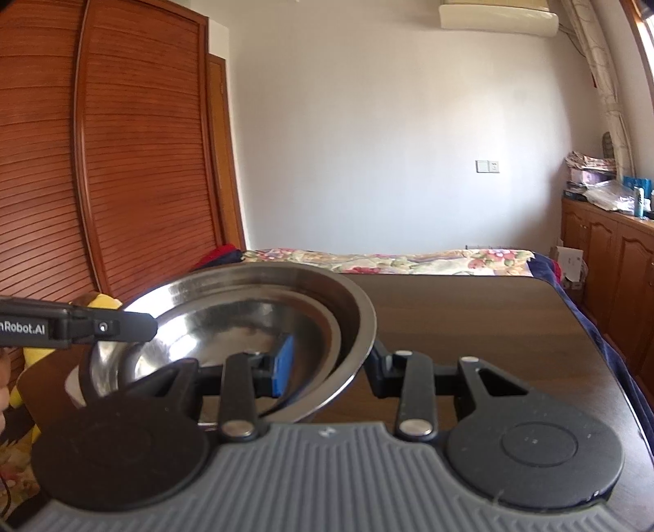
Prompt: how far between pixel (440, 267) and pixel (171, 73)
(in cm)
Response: 148.3 cm

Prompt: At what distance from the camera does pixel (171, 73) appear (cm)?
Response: 99.4 cm

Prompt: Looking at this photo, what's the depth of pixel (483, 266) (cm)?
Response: 115.8 cm

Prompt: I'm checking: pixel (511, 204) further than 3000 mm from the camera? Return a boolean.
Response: false

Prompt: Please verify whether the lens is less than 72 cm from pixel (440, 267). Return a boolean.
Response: false

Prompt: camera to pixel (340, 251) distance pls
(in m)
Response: 2.316 m

